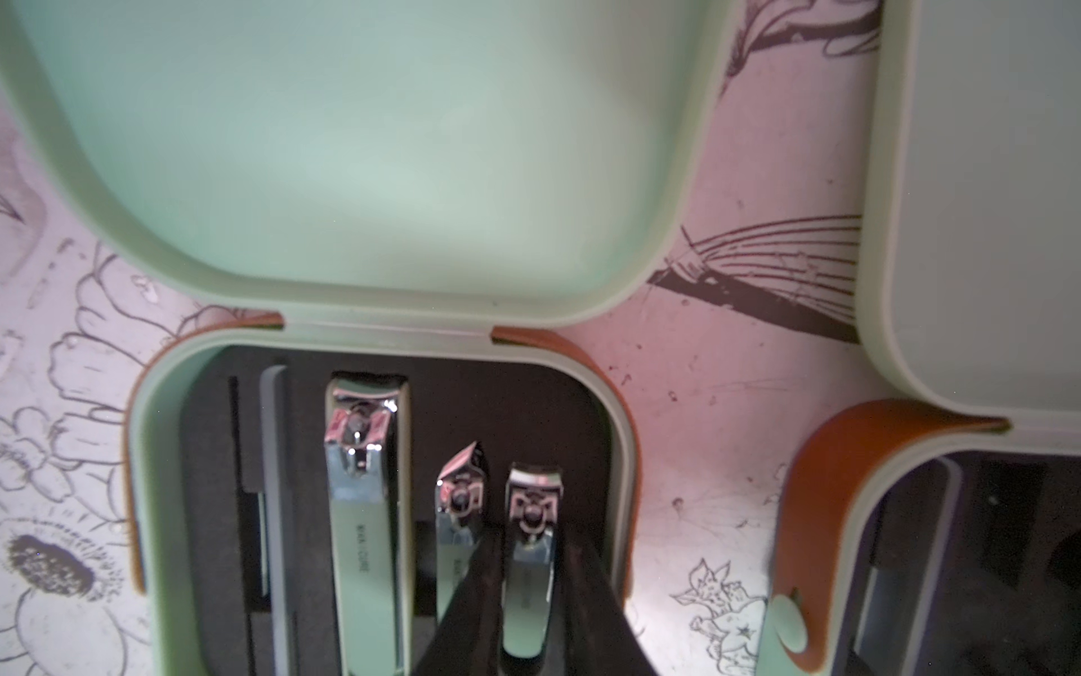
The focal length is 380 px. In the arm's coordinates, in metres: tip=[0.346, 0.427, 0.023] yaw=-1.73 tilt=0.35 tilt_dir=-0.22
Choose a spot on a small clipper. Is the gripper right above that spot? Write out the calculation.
Small clipper: pixel (530, 503)
Where the gripper would land: (534, 546)
Gap right in the picture: about -0.001 m
Gap up in the picture: about 0.014 m
Picture right, in the arm's axes = (cos(yaw), sin(yaw)) = (cos(-1.73), sin(-1.73)) = (-0.159, -0.987)
Picture up, in the arm's axes = (-sin(yaw), cos(yaw)) = (0.987, -0.159)
Move = gap right * picture right + gap up * picture up = -0.001 * (-0.159, -0.987) + 0.014 * (0.987, -0.159) = (0.014, -0.001) m
New position = tip + move = (0.346, 0.427) + (0.014, -0.001) = (0.360, 0.426) m
Distance to move = sqrt(0.014^2 + (-0.001)^2) = 0.014 m
Lined up (within 0.02 m)? 0.014 < 0.02, so yes
